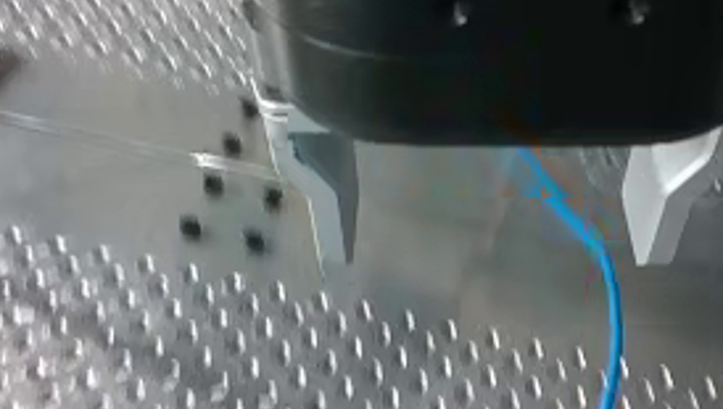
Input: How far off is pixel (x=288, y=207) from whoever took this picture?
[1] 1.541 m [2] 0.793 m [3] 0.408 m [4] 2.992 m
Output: 3
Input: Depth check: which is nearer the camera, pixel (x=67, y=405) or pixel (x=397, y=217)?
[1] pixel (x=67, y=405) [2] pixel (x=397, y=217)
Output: 1
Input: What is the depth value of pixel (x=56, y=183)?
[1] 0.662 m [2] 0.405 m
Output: 2
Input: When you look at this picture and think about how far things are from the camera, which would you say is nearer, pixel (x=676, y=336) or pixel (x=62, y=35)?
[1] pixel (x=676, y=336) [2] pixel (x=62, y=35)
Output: 1
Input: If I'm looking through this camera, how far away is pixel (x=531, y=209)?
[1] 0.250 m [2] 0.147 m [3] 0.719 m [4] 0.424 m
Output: 4
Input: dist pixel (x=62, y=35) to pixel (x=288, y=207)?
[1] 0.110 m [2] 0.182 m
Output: 2
